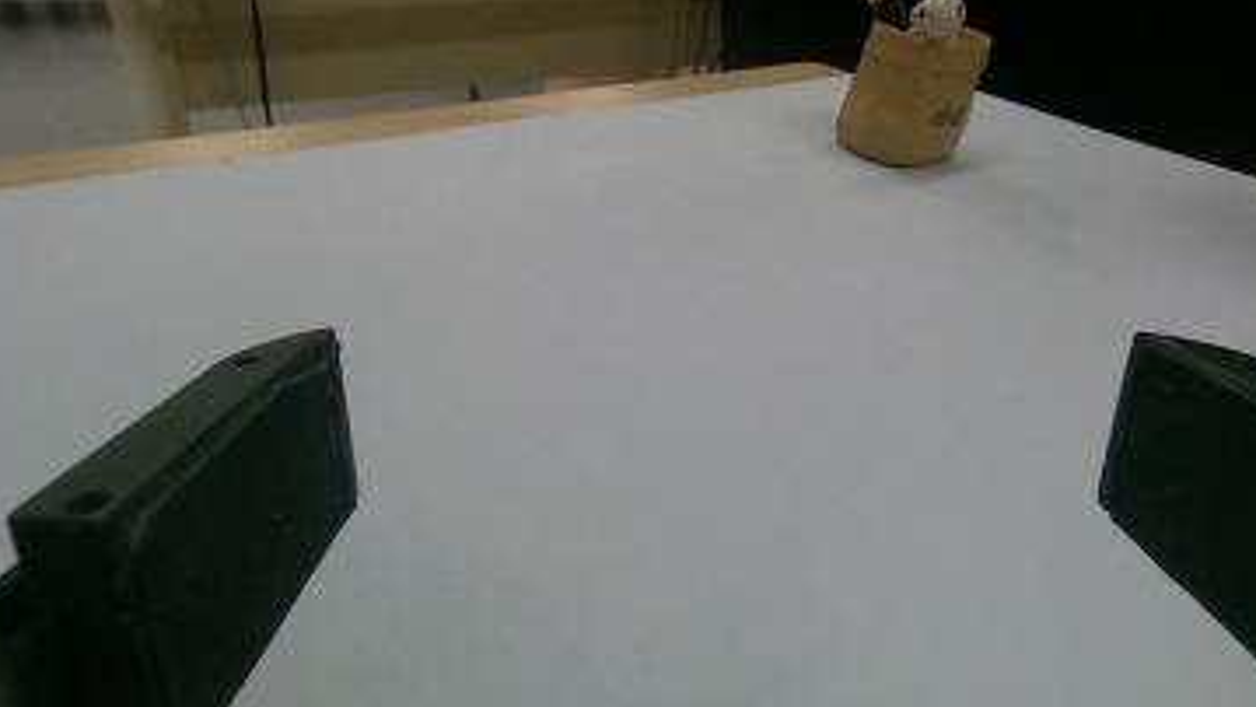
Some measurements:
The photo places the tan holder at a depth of 0.453 m.
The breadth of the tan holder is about 0.071 m.
